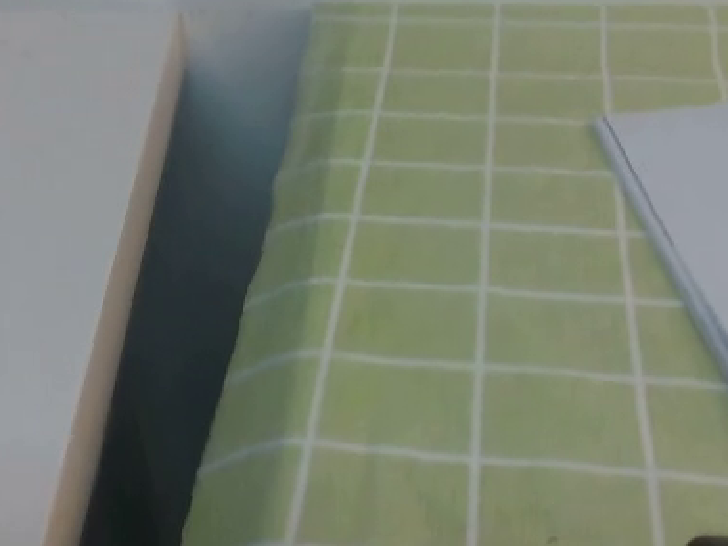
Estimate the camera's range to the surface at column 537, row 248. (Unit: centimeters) Roughly 47.0 centimeters from the viewpoint.
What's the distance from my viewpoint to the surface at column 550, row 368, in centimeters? About 41.5 centimeters from the camera.
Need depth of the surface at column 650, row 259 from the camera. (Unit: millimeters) That's 465 millimeters.
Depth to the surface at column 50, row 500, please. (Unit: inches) About 14.7 inches.
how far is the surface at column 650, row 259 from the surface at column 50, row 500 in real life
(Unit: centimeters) Straight line: 24.7 centimeters.
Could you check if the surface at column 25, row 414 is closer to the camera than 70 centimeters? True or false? true
